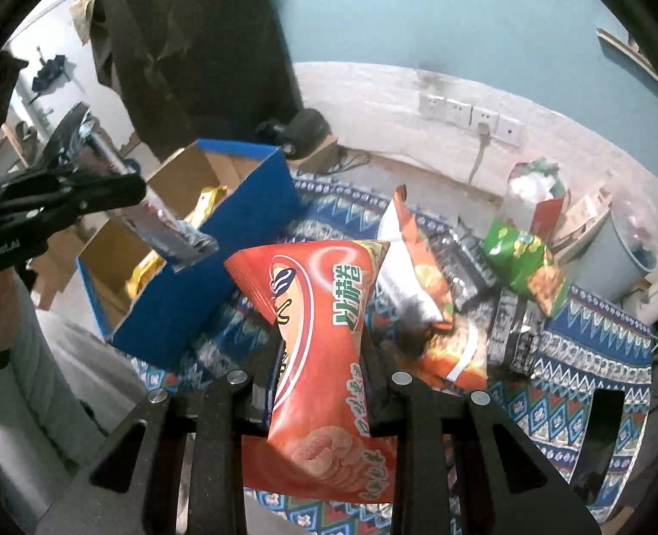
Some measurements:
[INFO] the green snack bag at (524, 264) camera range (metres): 0.23
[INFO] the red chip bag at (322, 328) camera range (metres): 0.09
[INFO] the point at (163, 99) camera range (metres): 0.55
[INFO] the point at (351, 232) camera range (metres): 0.34
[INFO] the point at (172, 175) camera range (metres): 0.39
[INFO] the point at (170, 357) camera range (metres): 0.27
